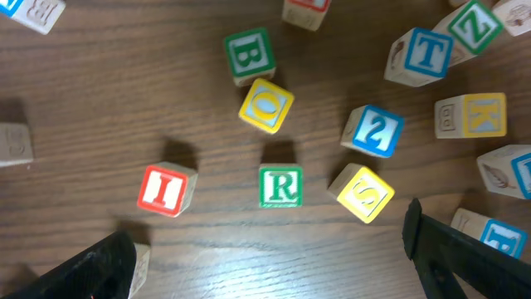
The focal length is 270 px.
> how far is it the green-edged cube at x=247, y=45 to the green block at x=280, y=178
~3.7 inches
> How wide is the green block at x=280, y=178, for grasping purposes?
~1.2 inches
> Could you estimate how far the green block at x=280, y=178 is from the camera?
~7.3 inches
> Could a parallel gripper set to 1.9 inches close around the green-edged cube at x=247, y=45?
Yep
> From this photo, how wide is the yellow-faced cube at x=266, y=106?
~1.2 inches
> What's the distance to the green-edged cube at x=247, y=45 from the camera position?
~7.2 inches
